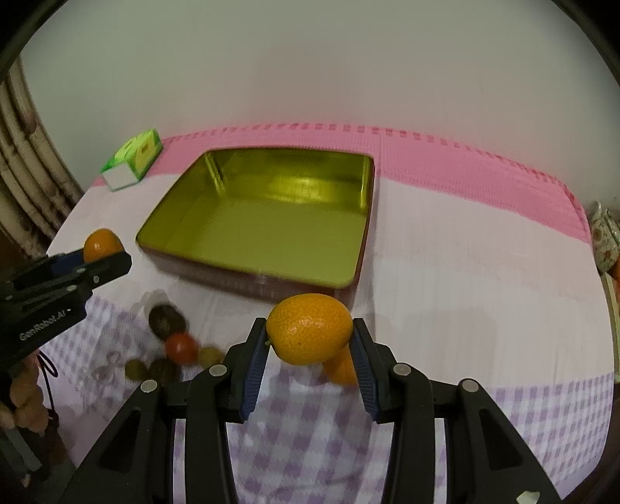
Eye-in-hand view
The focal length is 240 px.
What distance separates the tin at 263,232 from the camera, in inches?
10.0 in.

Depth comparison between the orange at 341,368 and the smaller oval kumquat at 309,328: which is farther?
The orange.

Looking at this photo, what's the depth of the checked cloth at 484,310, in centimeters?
17.6 cm.

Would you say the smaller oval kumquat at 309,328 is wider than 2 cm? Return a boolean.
True

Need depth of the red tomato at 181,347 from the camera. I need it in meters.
0.163 m.

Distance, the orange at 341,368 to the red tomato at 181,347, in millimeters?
124 mm.

